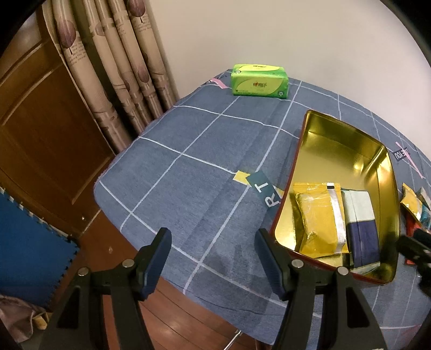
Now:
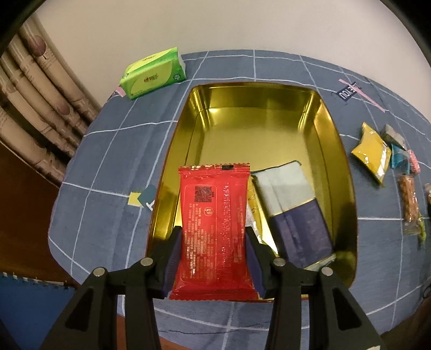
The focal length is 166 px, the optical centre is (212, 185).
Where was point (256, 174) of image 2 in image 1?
[344, 191]
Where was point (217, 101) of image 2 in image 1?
[315, 127]
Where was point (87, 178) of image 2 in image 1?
[178, 142]
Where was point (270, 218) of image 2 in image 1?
[348, 223]
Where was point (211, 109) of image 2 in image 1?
[309, 132]
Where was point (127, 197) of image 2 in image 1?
[233, 173]
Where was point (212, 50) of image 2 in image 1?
[305, 81]
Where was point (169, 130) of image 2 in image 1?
[278, 135]
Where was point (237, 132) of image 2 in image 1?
[329, 157]
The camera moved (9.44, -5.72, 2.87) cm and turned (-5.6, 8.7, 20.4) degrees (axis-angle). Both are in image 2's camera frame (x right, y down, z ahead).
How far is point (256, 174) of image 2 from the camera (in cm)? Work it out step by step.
Same point in image 1: (344, 191)
Lens distortion: too large to triangulate
Depth ≈ 16.5 cm
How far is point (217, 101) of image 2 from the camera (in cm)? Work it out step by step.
Same point in image 1: (315, 127)
Lens distortion: too large to triangulate
Depth ≈ 21.8 cm
